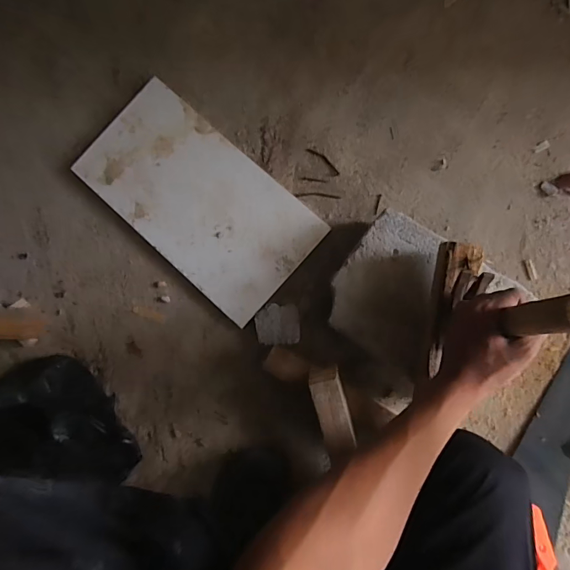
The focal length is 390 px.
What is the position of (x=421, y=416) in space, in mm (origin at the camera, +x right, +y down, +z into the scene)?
(119, 114, 342)

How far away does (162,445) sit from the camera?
0.635 m

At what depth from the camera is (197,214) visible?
66.0 cm

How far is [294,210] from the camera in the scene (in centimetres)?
64.5

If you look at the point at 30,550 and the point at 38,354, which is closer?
the point at 30,550

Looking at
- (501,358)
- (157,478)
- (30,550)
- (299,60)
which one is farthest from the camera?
(299,60)

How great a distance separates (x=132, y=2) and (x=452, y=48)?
1.927 feet

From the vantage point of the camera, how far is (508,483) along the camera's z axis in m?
0.390

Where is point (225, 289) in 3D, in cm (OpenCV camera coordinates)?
(-9.7, 0.8, 64.5)

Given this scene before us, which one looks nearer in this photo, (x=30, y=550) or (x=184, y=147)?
(x=30, y=550)

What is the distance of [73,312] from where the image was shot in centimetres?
67.0

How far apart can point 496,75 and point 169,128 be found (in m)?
0.558

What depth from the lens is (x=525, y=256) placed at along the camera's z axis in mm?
627

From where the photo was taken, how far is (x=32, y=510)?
23.4 centimetres

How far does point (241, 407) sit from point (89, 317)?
0.302m

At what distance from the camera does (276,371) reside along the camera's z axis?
0.592 metres

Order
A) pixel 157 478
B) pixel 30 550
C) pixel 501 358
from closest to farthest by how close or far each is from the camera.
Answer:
pixel 30 550 < pixel 501 358 < pixel 157 478

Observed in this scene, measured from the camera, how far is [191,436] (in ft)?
2.082

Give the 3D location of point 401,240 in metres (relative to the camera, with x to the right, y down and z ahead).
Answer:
(0.171, -0.065, 0.574)

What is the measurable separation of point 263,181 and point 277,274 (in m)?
0.156

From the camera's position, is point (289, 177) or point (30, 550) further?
point (289, 177)

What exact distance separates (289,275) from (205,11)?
0.506m

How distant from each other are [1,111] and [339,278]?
681 mm
